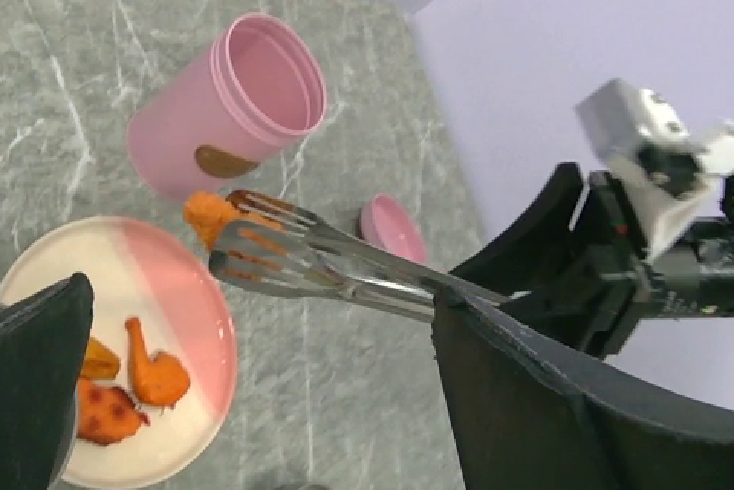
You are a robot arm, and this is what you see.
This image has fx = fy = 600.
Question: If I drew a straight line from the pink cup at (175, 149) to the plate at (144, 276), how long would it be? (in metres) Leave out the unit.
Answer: 0.109

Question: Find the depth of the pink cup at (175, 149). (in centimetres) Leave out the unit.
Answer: 50.4

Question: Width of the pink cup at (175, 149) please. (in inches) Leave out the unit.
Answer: 3.9

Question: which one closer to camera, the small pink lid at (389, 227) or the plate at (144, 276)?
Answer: plate

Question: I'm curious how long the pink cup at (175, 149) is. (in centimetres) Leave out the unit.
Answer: 18.4

